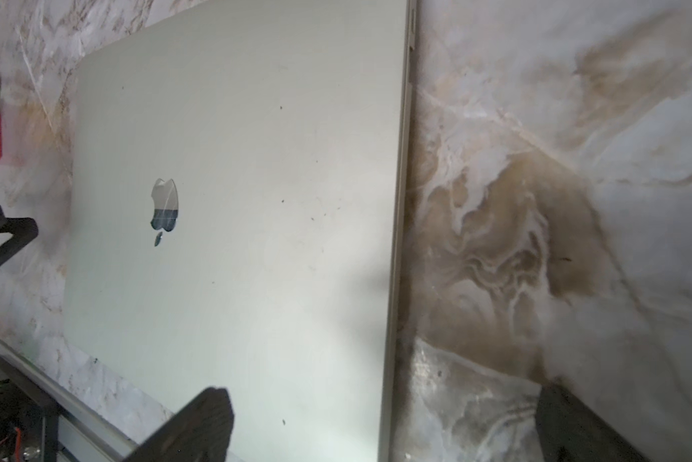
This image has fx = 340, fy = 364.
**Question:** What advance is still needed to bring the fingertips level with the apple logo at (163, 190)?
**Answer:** The forward offset of the apple logo at (163, 190) from the gripper's fingertips along the gripper's pointing direction is 12.3 cm.

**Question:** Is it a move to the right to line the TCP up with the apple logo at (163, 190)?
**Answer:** No

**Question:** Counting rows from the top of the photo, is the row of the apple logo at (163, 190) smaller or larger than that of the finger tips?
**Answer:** The row number is smaller for the apple logo at (163, 190).

